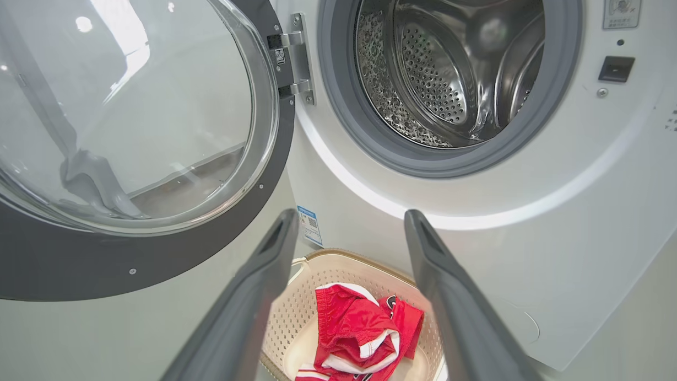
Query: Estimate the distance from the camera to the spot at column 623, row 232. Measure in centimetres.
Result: The spot at column 623, row 232 lies at roughly 27.4 cm from the camera.
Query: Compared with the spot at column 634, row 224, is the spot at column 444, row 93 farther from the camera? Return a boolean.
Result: True
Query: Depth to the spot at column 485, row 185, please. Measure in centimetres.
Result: The camera is separated from the spot at column 485, row 185 by 37.0 cm.
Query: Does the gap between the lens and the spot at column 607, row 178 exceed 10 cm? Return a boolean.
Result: True
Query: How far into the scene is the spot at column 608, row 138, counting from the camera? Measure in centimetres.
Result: Relative to the camera, the spot at column 608, row 138 sits at a depth of 26.5 cm.
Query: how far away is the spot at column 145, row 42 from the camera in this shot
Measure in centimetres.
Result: Relative to the camera, the spot at column 145, row 42 sits at a depth of 30.4 cm.
